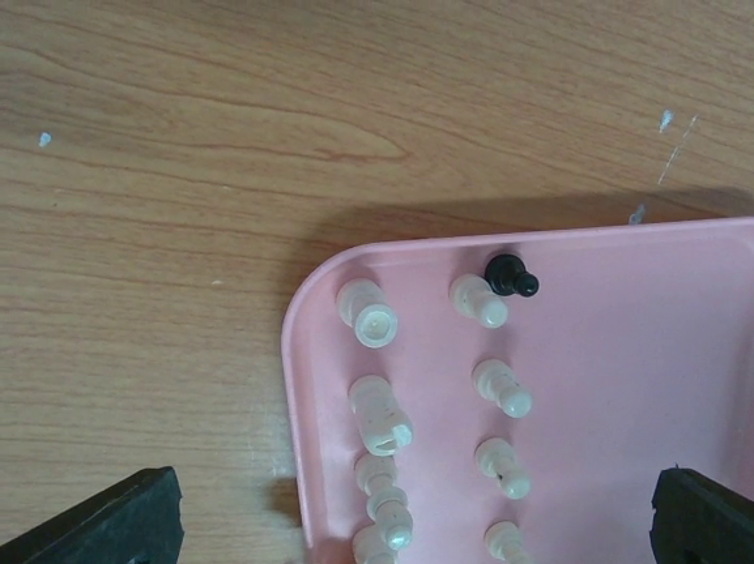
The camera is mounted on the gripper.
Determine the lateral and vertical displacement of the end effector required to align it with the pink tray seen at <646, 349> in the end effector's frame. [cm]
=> Shift 10.1cm to the right and 3.6cm down.
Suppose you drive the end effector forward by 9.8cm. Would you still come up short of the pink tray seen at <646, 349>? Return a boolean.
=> true
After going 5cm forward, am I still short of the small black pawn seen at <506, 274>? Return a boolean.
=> true
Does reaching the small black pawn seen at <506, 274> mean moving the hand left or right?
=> The small black pawn seen at <506, 274>? right.
